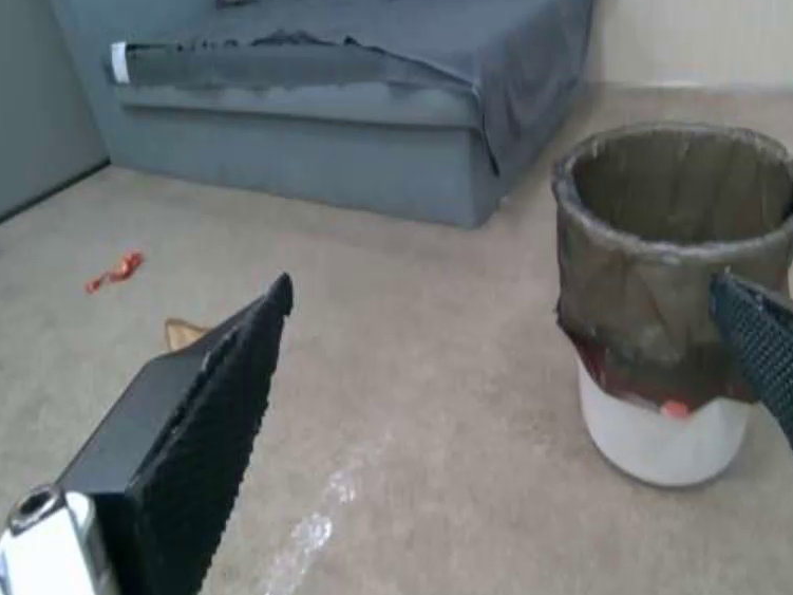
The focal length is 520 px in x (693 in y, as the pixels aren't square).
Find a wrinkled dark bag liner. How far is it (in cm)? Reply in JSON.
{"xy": [666, 205], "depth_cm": 63.5}
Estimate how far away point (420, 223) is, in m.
1.17
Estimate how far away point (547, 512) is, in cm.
57.6
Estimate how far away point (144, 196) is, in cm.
149.2
